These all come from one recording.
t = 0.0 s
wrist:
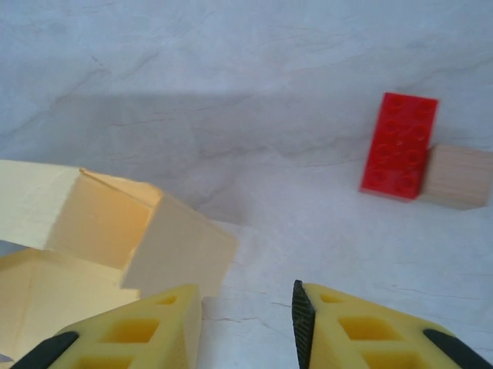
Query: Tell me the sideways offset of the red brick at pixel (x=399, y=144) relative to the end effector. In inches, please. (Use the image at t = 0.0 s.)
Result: 3.6 inches to the right
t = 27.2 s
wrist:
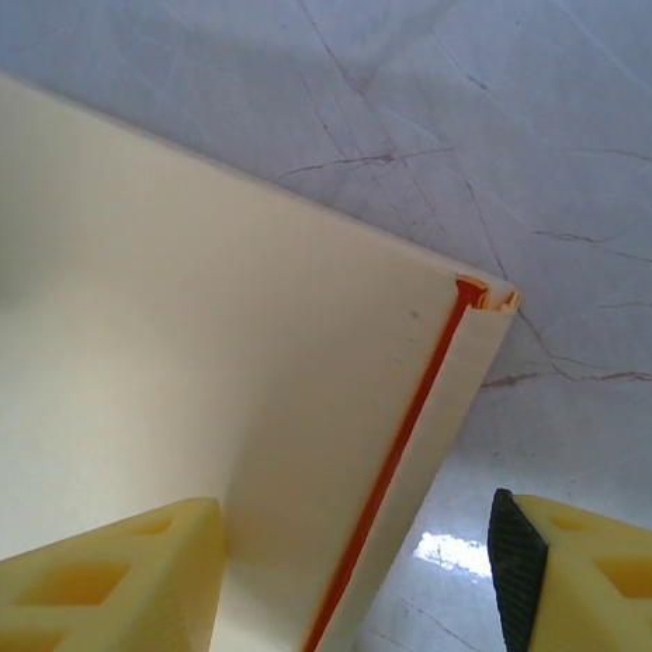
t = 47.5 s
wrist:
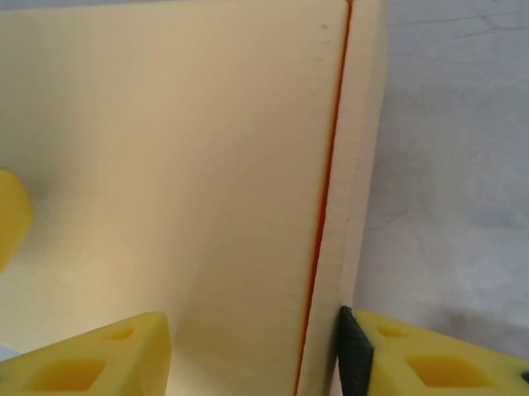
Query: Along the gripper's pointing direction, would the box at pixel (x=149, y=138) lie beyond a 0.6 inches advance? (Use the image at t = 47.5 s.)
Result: yes
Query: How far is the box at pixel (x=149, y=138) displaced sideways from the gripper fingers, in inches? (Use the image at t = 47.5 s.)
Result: 1.1 inches to the left
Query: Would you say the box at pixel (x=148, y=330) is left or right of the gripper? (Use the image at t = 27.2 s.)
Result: left
